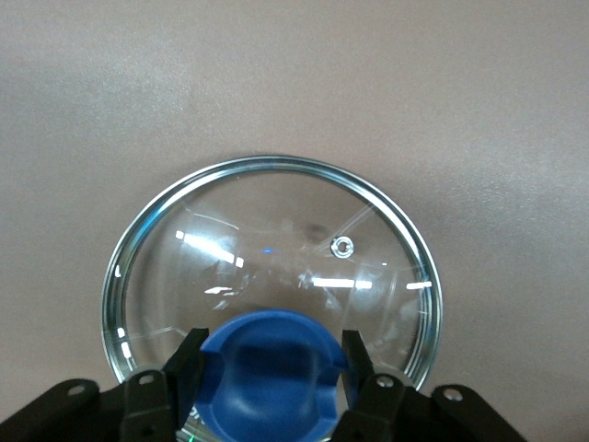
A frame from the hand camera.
[request] Would you say the surface at (534, 302) lies more than 10 inches from where the camera is? True or false?
[reply] False
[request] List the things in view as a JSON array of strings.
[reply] ["clear round lid with a metal rim", "blue knob", "black gripper fingers", "beige-grey surface"]
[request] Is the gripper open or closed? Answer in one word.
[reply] Open
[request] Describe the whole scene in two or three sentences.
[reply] A round, clear lid with a shiny metal rim and a blue knob lies on a plain beige-grey surface. Two black gripper fingers reach in from the bottom of the view, one on each side of the knob. Bright light reflections show on the clear part of the lid.
